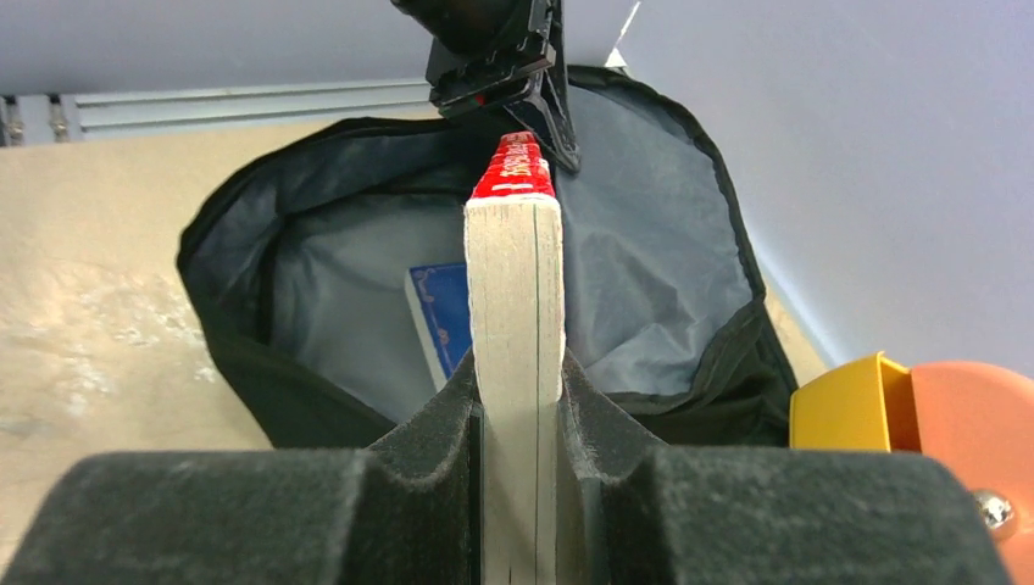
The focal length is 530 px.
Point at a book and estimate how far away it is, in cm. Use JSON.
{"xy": [511, 212], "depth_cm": 9.0}
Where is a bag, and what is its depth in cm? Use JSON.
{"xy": [335, 213], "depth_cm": 44.9}
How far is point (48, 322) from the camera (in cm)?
36.1
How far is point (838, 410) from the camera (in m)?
0.355
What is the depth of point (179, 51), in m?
0.500
